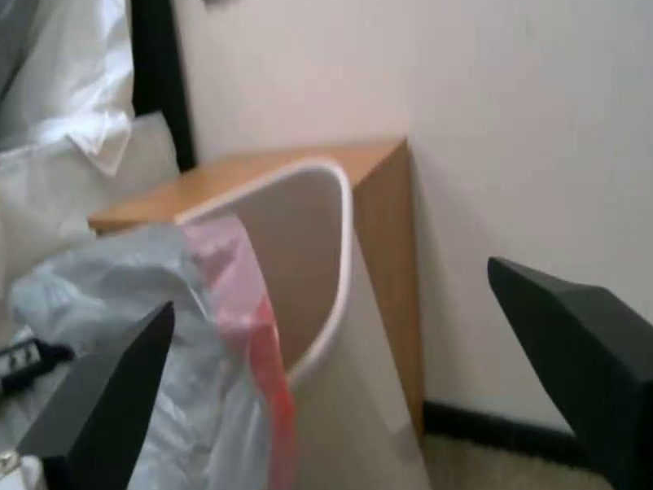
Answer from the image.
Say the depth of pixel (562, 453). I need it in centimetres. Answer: roughly 69.7 centimetres
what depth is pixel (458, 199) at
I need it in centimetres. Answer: roughly 66.4 centimetres
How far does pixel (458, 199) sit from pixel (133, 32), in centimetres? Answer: roughly 67.7 centimetres
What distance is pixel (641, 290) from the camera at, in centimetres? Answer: roughly 58.5 centimetres
